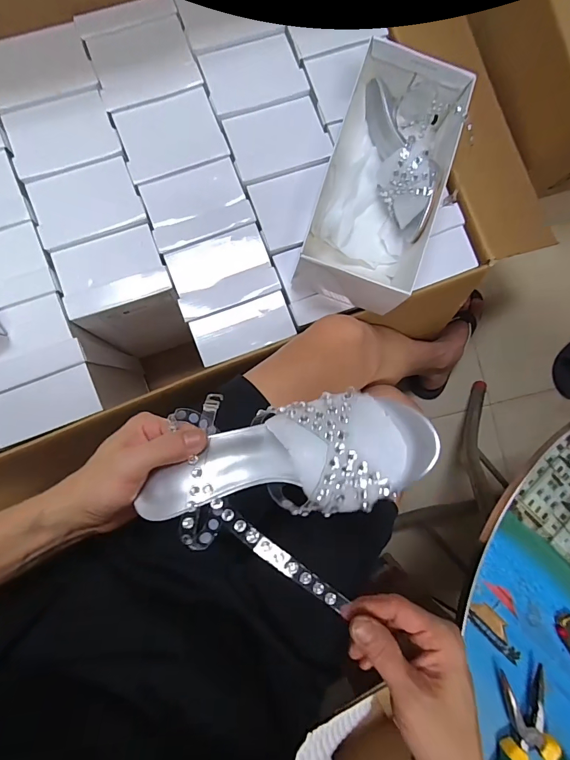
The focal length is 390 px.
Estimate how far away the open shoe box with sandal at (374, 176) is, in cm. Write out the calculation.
Edges: (430, 56), (349, 302)
Actual size: about 33.9 cm
Size in pixels = sqrt((430 - 349)^2 + (302 - 56)^2) = 259 px
Depth = focal length * actual size / size in pixels = 390 * 33.9 / 259 = 51.0 cm
